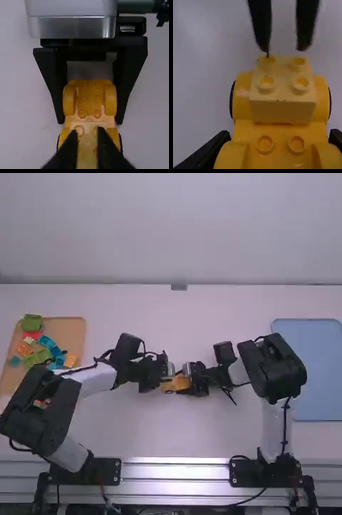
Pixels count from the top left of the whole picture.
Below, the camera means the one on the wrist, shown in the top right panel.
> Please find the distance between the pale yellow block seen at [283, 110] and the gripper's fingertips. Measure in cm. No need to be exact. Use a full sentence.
The distance from the fingertips to the pale yellow block seen at [283, 110] is 2 cm.
